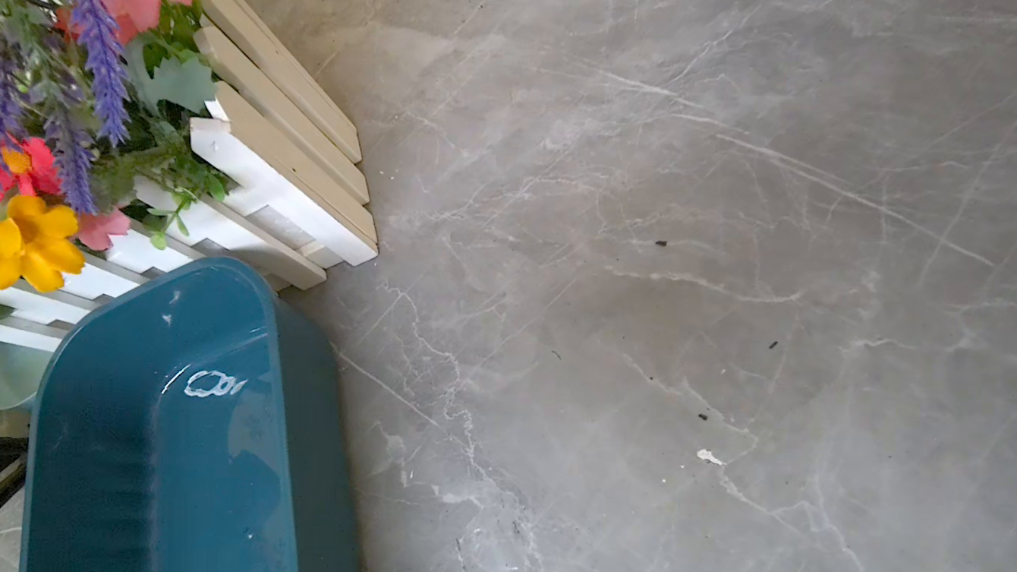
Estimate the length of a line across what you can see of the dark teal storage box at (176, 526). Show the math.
Physical size ≈ 17.6 cm
Edges: (24, 516), (356, 539)
Size in pixels = sqrt((356 - 24)^2 + (539 - 516)^2) = 333 px
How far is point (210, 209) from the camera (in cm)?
23.7
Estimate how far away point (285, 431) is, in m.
0.221
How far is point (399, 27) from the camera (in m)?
0.347
